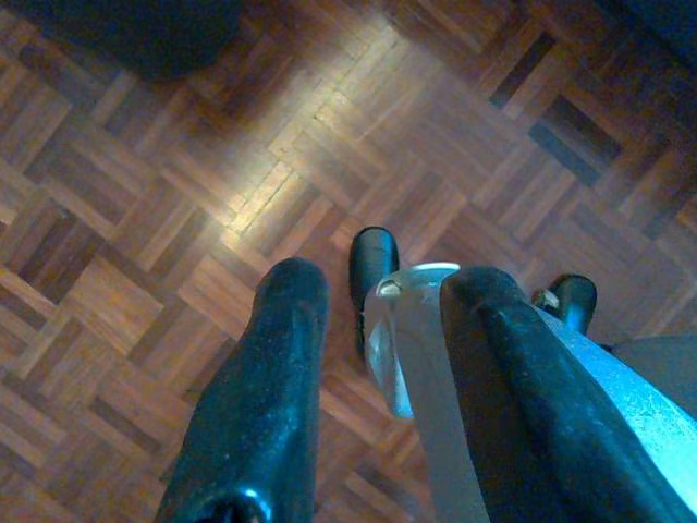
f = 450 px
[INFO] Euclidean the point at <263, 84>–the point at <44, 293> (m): 0.452
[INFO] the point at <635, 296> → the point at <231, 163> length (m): 0.632
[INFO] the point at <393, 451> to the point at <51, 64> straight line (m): 0.762
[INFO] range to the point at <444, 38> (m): 0.621
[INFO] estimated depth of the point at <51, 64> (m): 0.630
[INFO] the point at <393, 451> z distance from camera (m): 0.672
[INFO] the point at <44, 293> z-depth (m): 0.658
